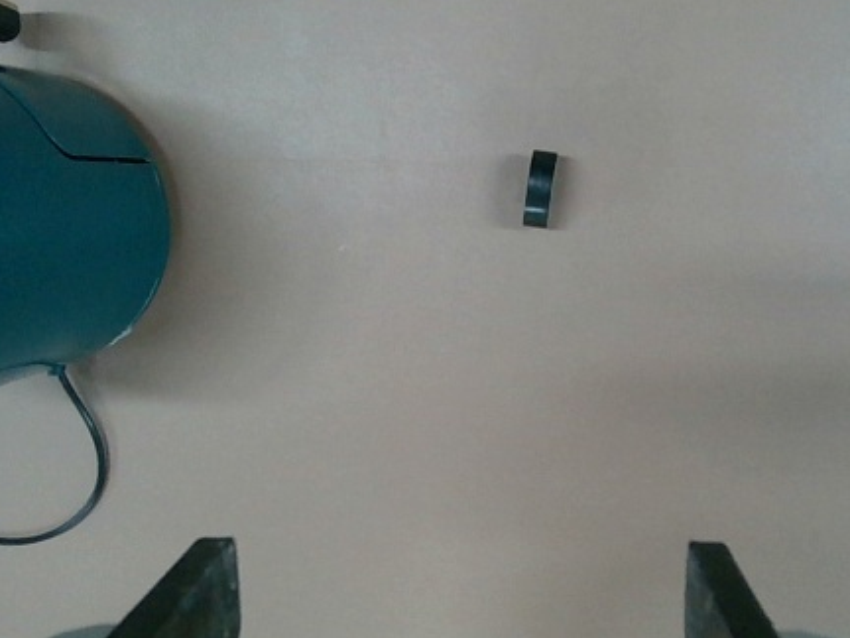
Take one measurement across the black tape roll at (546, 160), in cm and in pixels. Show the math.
True size ≈ 5.3 cm
Opposite edges: (535, 224), (545, 152)
Size in the image = √((545 - 535)² + (224 - 152)²) = 73 px
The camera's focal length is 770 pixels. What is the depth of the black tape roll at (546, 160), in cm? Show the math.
Distance from the camera = focal length · true size / size in the image = 770 · 5.3 / 73 = 55.9 cm
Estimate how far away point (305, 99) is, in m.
0.59
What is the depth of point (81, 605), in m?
0.66
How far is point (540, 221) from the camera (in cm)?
56.8
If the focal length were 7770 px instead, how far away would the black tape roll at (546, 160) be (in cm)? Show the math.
Distance from the camera = focal length · true size / size in the image = 7770 · 5.3 / 73 = 564.1 cm
